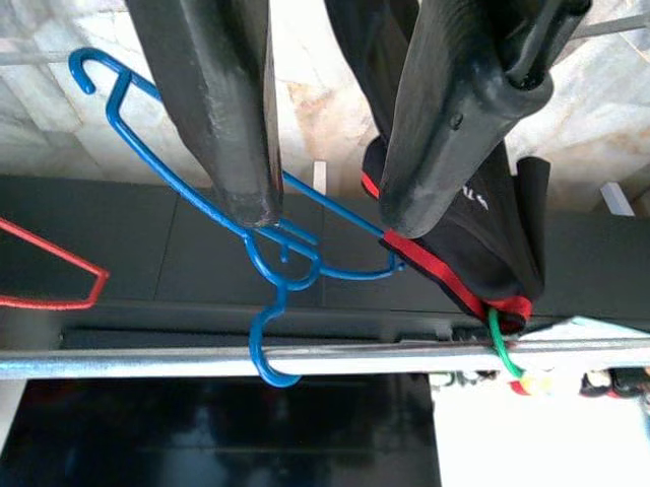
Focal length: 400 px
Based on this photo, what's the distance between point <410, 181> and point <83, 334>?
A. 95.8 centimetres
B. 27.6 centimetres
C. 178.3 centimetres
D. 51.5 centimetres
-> A
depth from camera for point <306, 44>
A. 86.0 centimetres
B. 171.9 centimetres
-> A
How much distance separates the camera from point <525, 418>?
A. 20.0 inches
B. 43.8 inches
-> B
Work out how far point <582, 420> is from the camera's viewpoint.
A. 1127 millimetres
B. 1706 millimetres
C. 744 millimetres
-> A
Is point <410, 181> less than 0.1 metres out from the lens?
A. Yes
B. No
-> A
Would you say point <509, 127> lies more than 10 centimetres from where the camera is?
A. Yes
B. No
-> B
